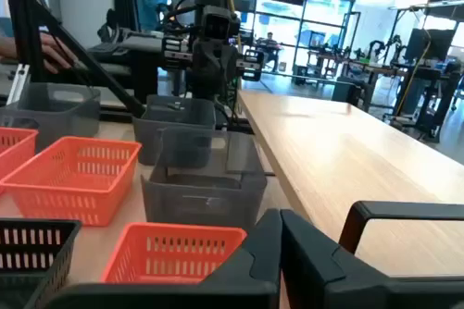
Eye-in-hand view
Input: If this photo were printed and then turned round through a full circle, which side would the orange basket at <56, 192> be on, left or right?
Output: left
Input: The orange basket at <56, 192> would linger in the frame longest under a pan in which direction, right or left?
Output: left
